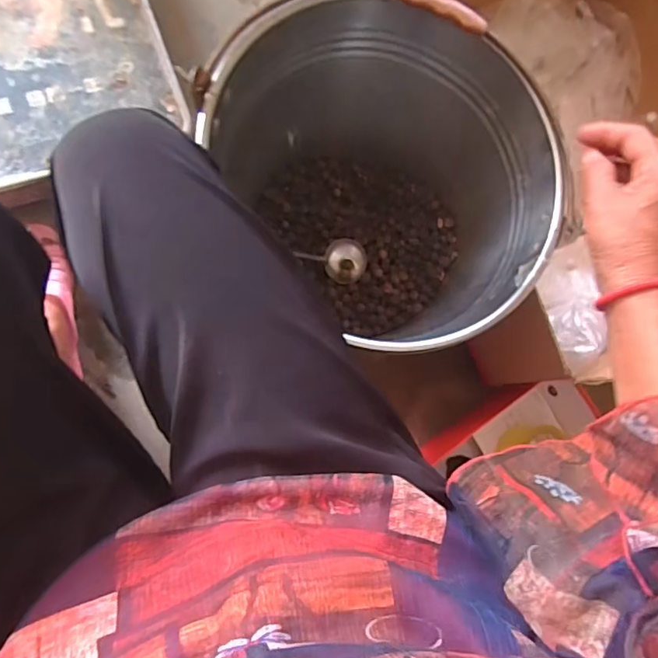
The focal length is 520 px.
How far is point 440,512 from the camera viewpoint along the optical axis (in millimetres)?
334

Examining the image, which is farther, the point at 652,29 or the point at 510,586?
the point at 652,29

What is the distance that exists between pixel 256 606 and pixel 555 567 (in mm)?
180

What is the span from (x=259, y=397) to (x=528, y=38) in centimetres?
58.9

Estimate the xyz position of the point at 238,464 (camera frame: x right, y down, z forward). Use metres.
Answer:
(-0.060, 0.091, 0.342)

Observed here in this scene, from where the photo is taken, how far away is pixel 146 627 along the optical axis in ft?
0.848

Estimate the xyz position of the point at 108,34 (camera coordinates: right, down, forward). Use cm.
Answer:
(-26.2, -34.8, 67.1)

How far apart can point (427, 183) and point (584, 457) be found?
1.532 ft

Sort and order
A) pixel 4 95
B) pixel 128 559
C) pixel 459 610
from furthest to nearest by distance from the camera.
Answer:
1. pixel 4 95
2. pixel 128 559
3. pixel 459 610

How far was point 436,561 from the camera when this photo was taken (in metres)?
0.321

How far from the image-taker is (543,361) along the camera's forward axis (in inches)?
24.23

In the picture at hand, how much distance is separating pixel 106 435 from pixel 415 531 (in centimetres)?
22.0

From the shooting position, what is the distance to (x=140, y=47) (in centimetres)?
67.8

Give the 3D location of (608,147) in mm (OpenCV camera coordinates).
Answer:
(208, -133, 393)

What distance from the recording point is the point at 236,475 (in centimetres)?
34.3

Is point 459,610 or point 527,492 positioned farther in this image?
point 527,492

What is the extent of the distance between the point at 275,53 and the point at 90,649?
484 mm

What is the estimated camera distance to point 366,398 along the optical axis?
14.85 inches

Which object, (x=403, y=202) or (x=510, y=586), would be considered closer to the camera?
(x=510, y=586)

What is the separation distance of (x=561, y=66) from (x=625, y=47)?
9.3 centimetres

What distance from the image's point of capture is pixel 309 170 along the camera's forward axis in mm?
729

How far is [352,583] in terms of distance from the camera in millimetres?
260

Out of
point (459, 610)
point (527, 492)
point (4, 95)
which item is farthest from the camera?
point (4, 95)
